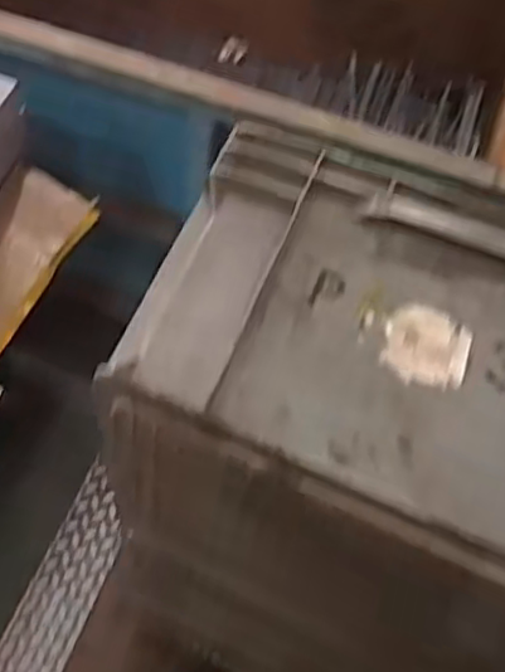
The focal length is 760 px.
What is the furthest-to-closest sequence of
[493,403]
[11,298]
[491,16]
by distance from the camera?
1. [491,16]
2. [11,298]
3. [493,403]

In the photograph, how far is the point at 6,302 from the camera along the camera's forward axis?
4.270 feet

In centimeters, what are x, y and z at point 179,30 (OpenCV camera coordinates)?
(-22.1, -94.9, 225.5)

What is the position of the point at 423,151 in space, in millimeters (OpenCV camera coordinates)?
(263, -289, 1199)

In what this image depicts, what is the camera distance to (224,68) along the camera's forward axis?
2294 mm

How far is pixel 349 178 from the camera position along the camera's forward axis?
0.633 meters

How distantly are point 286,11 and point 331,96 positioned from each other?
281mm

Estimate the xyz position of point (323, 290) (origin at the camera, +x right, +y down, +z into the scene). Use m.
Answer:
(0.053, -0.038, 0.604)

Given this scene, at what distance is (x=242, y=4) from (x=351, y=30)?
36.0 cm

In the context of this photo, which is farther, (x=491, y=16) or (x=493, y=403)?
(x=491, y=16)

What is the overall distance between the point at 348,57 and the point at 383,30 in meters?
0.118

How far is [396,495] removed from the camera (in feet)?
1.718

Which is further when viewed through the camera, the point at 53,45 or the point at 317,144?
the point at 53,45

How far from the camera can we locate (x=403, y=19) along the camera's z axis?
6.868ft

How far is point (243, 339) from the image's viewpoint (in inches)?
22.58

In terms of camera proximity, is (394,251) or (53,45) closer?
(394,251)

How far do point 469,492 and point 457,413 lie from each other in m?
0.055

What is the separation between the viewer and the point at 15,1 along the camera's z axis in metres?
2.119

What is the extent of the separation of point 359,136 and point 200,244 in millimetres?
611

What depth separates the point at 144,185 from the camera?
1.511m

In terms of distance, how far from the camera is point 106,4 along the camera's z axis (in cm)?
218.1

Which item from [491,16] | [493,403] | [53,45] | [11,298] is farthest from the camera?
[491,16]

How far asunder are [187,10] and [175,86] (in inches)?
48.18
